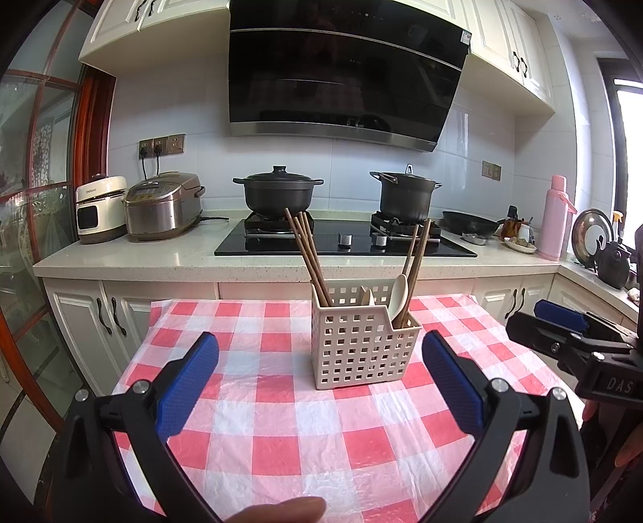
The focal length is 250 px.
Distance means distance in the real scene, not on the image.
Point 323,78 lies at a distance from point 357,400 of about 96.4 centimeters.
Looking through the camera, point 145,169 is about 90.0 centimeters away.
The photo places point 334,209 at a depth of 112.1 centimeters.
Point 324,430 has a depth from the camera of 26.6 centimeters.
Point 113,209 and point 236,202 are 55.0 centimeters apart.
As for point 236,202 and point 113,209, the farther away is point 236,202.
The camera depth at point 323,78 is 71.9 centimeters.
The estimated depth of point 357,400 from the camera is 31.5 centimeters.
